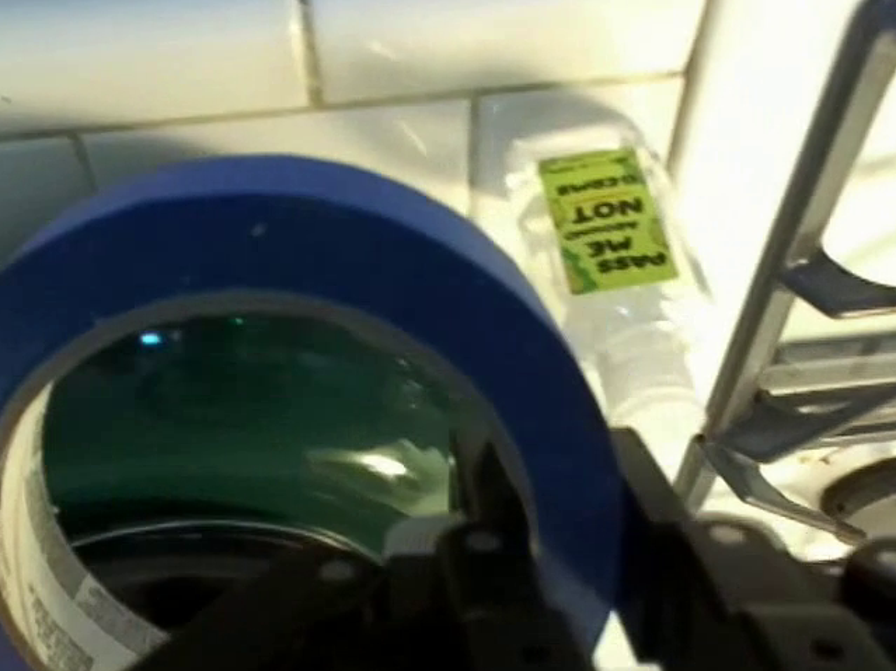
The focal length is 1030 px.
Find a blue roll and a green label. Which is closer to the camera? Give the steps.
Blue roll: at (230, 233), depth ≈ 12.3 cm
Green label: at (599, 198), depth ≈ 28.7 cm
Compare the depths: 12.3 < 28.7
Closer: blue roll
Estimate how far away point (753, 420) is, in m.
0.469
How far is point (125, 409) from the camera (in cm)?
27.2
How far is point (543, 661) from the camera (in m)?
0.096
